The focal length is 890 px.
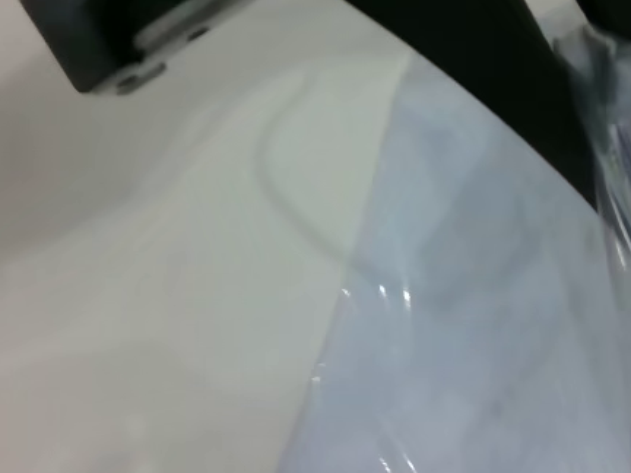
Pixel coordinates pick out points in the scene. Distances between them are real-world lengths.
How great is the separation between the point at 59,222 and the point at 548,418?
0.240 metres

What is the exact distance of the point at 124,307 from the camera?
366 mm

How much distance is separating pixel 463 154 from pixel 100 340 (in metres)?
0.166

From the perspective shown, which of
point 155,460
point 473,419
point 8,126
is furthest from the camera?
point 8,126

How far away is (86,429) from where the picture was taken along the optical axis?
353 mm

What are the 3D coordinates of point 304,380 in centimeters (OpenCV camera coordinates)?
(-0.4, 5.0, 31.0)

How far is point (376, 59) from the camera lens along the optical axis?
0.344 meters

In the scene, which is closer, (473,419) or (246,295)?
(473,419)

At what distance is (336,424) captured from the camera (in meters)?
0.297

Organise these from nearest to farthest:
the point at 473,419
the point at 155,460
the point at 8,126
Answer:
the point at 473,419
the point at 155,460
the point at 8,126

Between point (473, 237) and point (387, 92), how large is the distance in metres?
0.073

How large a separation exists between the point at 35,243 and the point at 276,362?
0.149 metres

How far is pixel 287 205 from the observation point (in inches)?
13.45

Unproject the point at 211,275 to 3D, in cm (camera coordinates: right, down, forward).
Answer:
(-4.1, 1.5, 34.9)

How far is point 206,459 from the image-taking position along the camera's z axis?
32.0cm

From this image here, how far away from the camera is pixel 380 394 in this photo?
29.3 centimetres

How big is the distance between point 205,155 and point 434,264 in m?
0.121

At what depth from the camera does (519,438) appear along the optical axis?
264 millimetres

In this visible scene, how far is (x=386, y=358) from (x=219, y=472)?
0.241 ft

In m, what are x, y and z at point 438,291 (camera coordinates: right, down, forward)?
(0.041, 0.018, 0.295)

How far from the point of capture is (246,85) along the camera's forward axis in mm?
375

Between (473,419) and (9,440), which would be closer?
(473,419)

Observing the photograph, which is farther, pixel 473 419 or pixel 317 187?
pixel 317 187
